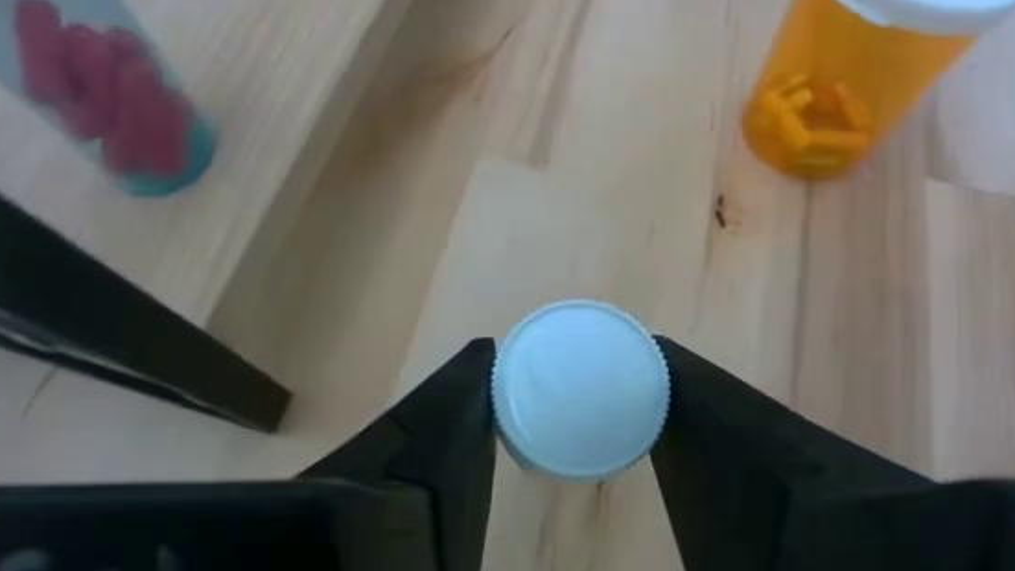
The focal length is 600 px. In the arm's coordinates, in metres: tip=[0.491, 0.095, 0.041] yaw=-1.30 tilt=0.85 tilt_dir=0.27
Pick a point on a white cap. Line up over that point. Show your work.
White cap: pixel (583, 376)
Spot straight below the gripper: (567, 366)
Error right in the image ≈ 0.001 m
Error up in the image ≈ -0.009 m
Image right, in the arm's axes = (cos(yaw), sin(yaw)) = (cos(-1.30), sin(-1.30)) = (0.267, -0.964)
Image up, in the arm's axes = (-sin(yaw), cos(yaw)) = (0.964, 0.267)
Move = error right * image right + error up * image up = 0.001 * (0.267, -0.964) + (-0.009) * (0.964, 0.267) = (-0.008, -0.003) m
Target = tip + move = (0.491, 0.095) + (-0.008, -0.003) = (0.483, 0.092) m
Distance to move = sqrt((-0.008)^2 + (-0.003)^2) = 0.009 m
Lined up before the move (within 0.02 m)? 0.009 < 0.02, so yes
